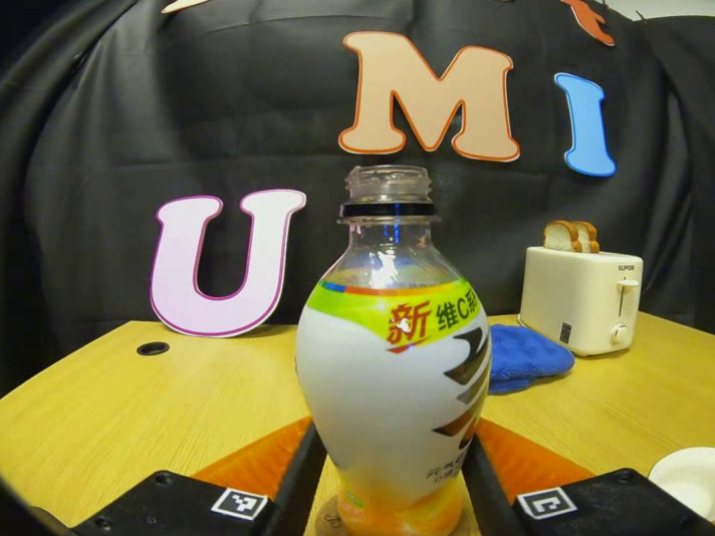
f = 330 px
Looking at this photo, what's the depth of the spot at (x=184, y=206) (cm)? 52.0 centimetres
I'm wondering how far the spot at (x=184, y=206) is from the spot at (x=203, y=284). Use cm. 16.7 centimetres
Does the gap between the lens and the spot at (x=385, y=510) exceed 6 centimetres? Yes
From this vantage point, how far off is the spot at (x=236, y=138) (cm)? 51.5 centimetres
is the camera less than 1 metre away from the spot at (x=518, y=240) Yes
